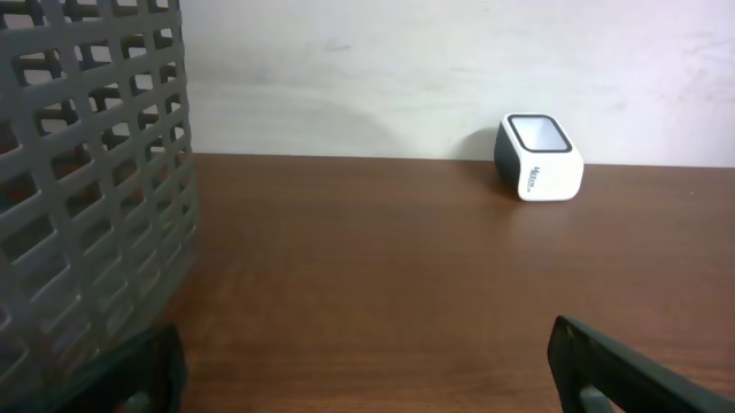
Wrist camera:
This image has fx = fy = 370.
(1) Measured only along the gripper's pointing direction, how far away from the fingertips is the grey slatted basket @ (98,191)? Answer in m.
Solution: 0.133 m
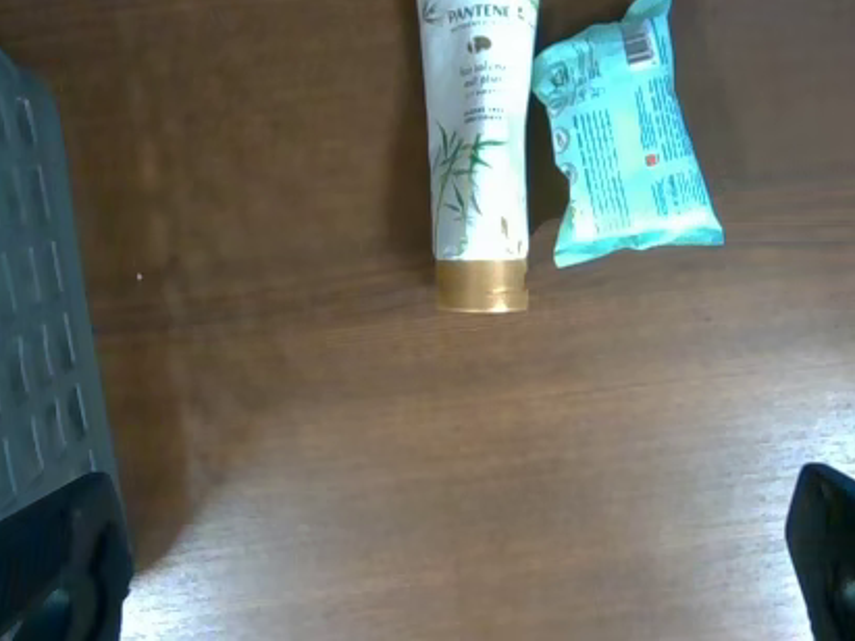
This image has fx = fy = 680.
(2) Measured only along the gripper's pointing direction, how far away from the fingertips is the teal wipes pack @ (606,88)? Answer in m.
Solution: 0.265 m
